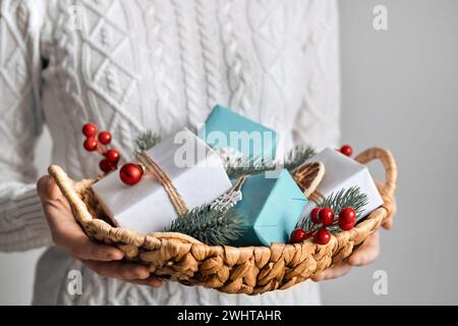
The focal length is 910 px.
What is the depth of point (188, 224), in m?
1.032
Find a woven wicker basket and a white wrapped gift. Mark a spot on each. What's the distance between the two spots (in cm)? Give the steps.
Woven wicker basket: pixel (226, 258), depth ≈ 97.1 cm
White wrapped gift: pixel (152, 196), depth ≈ 106.8 cm
Gap in the image plane ≈ 10.8 cm
Depth gap = 106.8 − 97.1 = 9.7 cm
Distance = √(gap in the image plane² + depth gap²) = √(10.8² + 9.7²) = 14.5 cm
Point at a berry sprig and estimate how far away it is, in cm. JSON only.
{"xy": [324, 223], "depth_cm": 102.2}
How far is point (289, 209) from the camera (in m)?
1.074
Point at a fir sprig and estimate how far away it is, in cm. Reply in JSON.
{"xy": [264, 165], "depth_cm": 119.3}
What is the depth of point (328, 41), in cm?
148.3
